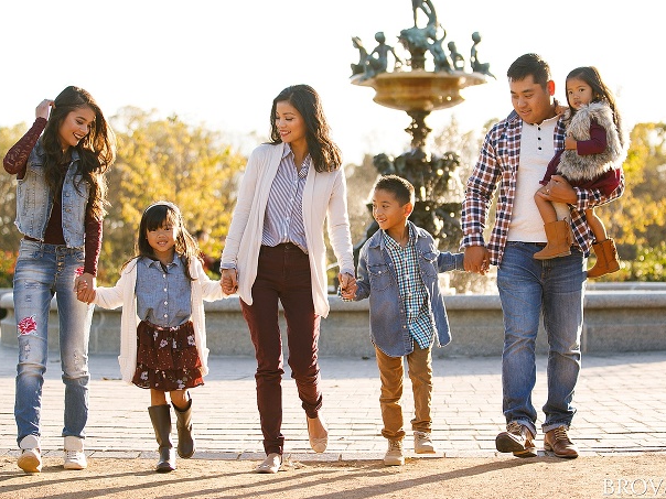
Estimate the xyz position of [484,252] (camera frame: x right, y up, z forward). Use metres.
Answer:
(0.77, -0.02, 5.74)

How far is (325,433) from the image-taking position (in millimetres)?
5595

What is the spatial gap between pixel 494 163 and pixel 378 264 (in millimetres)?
817

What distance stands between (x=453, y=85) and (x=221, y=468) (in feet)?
31.4

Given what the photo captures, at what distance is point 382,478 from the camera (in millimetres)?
5054

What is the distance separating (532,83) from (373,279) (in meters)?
1.28

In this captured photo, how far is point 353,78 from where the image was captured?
14.0 metres

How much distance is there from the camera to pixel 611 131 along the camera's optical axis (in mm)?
5477

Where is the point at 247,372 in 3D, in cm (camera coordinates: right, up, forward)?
(-75, -109, 988)

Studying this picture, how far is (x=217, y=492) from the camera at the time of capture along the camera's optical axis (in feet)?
15.6

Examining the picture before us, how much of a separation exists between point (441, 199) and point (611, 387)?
6.58 metres

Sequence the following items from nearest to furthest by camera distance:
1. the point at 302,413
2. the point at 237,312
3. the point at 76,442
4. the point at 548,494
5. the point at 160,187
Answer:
1. the point at 548,494
2. the point at 76,442
3. the point at 302,413
4. the point at 237,312
5. the point at 160,187

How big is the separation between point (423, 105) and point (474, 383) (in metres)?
6.43

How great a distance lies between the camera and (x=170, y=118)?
37.6m

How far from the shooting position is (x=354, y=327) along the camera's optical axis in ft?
36.5

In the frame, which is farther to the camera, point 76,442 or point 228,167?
point 228,167

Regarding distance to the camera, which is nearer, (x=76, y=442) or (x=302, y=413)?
(x=76, y=442)

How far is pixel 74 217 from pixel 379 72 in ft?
29.0

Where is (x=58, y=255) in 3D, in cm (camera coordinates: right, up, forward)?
(-135, -3, 553)

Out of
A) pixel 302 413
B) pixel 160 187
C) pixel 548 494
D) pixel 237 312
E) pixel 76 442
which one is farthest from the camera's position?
pixel 160 187

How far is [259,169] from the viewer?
5.55 meters

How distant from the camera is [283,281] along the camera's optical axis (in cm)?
543

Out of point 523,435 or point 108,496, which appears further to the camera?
point 523,435
